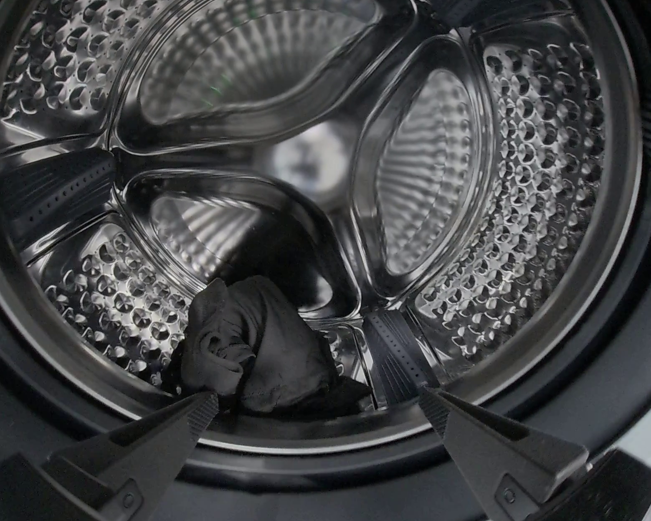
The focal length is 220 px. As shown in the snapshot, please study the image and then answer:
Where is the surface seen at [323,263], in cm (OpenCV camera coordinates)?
(-0.3, 0.3, 29.6)

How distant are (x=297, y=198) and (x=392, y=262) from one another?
17.0 cm

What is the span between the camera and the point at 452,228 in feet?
0.987

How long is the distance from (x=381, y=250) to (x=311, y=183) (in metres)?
0.136

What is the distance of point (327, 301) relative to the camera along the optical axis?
1.119 feet

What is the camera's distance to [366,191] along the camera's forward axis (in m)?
0.248

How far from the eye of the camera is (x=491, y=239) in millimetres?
254

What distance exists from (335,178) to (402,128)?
10.1 centimetres

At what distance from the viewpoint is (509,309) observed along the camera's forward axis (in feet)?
0.666

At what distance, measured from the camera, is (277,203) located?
0.245 meters

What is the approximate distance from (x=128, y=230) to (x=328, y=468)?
0.330 meters

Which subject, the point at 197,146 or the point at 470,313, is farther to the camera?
the point at 470,313

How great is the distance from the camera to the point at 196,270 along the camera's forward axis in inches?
11.42

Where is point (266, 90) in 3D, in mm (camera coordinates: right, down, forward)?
(-57, -177, 189)

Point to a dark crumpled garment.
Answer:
(256, 356)

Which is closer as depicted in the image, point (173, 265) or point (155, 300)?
point (155, 300)

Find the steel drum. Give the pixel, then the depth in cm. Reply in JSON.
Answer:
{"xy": [497, 172], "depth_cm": 24.2}

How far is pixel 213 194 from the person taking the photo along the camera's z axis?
23.5cm

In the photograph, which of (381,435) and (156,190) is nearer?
(381,435)
